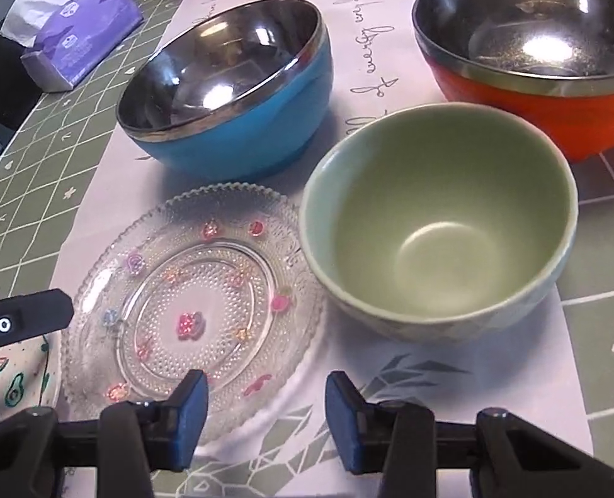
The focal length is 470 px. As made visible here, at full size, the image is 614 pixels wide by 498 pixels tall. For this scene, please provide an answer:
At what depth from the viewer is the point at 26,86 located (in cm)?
59.1

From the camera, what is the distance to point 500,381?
16.1 cm

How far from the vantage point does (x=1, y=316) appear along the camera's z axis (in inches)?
6.18

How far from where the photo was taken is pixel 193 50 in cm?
28.1

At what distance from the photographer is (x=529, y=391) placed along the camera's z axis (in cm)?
15.4

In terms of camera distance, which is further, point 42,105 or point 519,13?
point 42,105

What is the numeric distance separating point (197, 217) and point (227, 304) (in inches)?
2.62

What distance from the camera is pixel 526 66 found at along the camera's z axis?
0.20 meters

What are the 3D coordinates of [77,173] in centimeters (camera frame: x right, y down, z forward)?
(-19.8, -6.8, 37.4)

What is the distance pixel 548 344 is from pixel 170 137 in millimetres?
191

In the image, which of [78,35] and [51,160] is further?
[78,35]

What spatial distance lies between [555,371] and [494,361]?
0.03 metres

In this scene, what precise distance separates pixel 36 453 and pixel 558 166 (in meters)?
0.17

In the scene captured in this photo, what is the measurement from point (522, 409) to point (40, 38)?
24.53 inches

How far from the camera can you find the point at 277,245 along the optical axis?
0.24m

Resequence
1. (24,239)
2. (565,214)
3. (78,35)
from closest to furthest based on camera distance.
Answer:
(565,214) → (24,239) → (78,35)

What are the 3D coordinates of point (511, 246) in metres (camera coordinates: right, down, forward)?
(0.082, -0.002, 0.177)

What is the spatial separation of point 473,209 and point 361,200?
0.05m

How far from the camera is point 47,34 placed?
48.4 centimetres

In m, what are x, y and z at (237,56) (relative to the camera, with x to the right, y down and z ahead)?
(-0.042, -0.122, 0.277)

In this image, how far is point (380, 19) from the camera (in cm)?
34.6

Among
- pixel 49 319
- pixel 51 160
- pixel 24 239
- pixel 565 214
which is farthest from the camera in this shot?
pixel 51 160

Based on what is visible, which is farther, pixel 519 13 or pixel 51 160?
pixel 51 160
